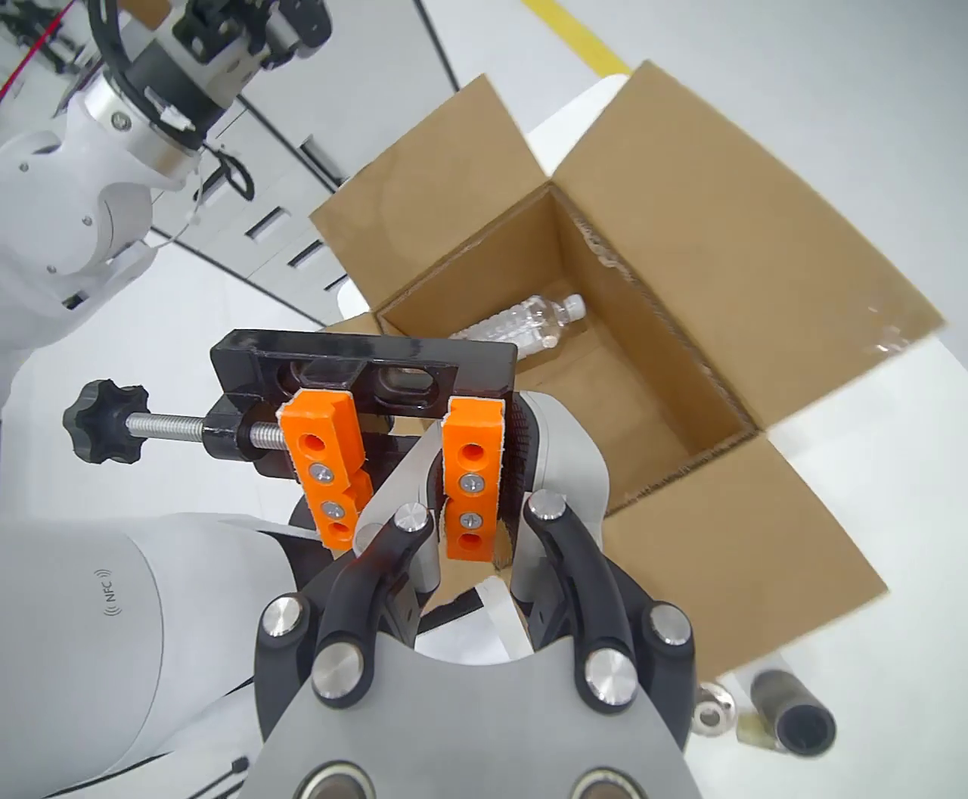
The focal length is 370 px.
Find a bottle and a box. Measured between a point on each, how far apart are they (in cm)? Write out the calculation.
Bottle: at (522, 324), depth: about 45.8 cm
Box: at (718, 228), depth: about 26.8 cm
Gap in the image plane: about 13.3 cm
Depth gap = 45.8 - 26.8 = 19.0 cm
Distance = sqrt(gap in the image plane^2 + depth gap^2) = sqrt(13.3^2 + 19.0^2) = 23.2 cm
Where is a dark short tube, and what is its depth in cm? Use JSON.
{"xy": [792, 723], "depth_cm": 29.4}
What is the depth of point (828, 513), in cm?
22.5
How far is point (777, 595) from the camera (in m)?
0.225
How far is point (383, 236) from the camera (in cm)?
39.4
